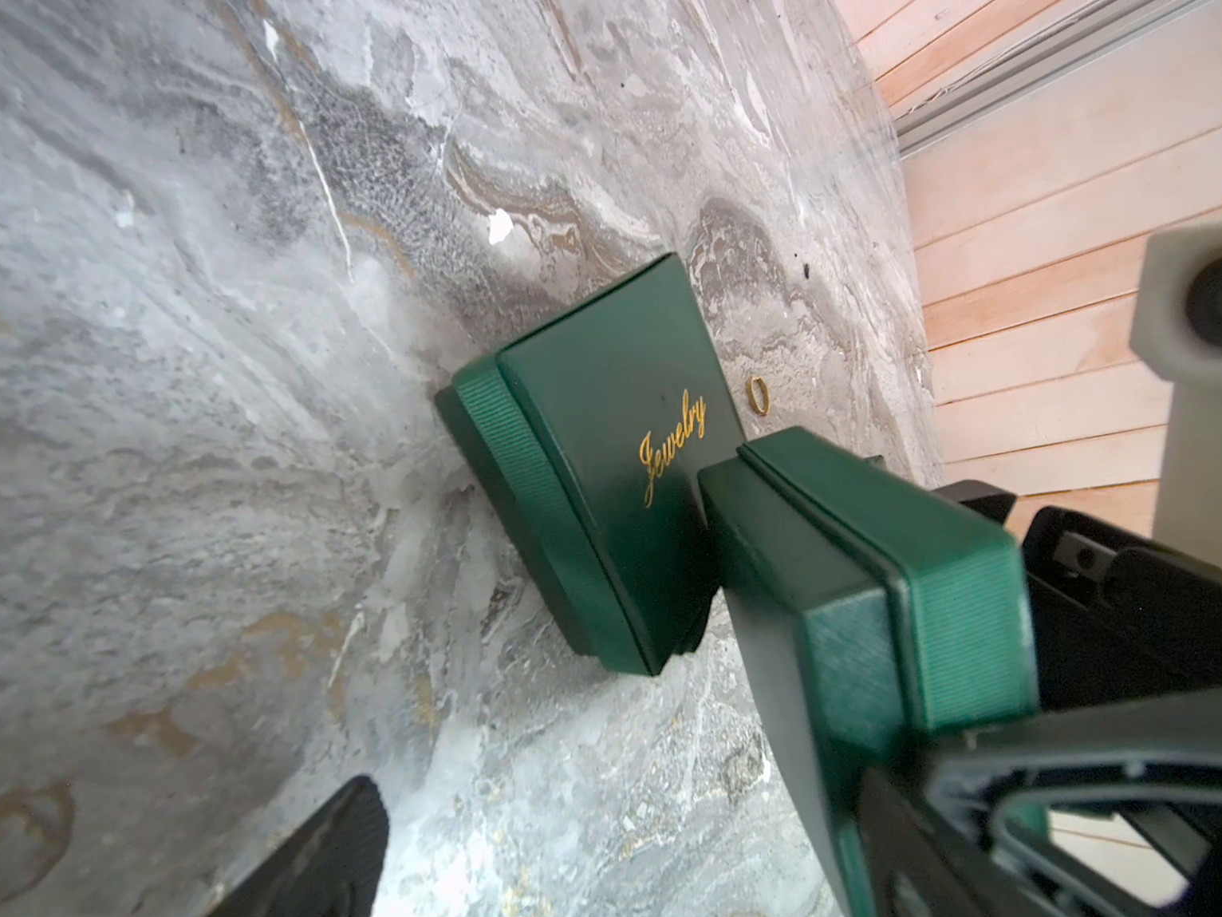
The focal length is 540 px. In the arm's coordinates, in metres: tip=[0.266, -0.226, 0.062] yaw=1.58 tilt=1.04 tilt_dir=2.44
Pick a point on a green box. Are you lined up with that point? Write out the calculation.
Green box: at (588, 420)
Where the gripper would land if lowered vertically: (460, 754)
Error right in the image ≈ 0.005 m
Error up in the image ≈ 0.071 m
Image right, in the arm's axes = (cos(yaw), sin(yaw)) = (cos(1.58), sin(1.58)) = (-0.009, 1.000)
Image up, in the arm's axes = (-sin(yaw), cos(yaw)) = (-1.000, -0.009)
Move = error right × image right + error up × image up = 0.005 × (-0.009, 1.000) + 0.071 × (-1.000, -0.009) = (-0.071, 0.004) m
Target = tip + move = (0.266, -0.226) + (-0.071, 0.004) = (0.195, -0.222) m
Length of the move = √((-0.071)² + 0.004²) = 0.071 m
Lined up (within 0.02 m)? 0.071 ≥ 0.02, so no
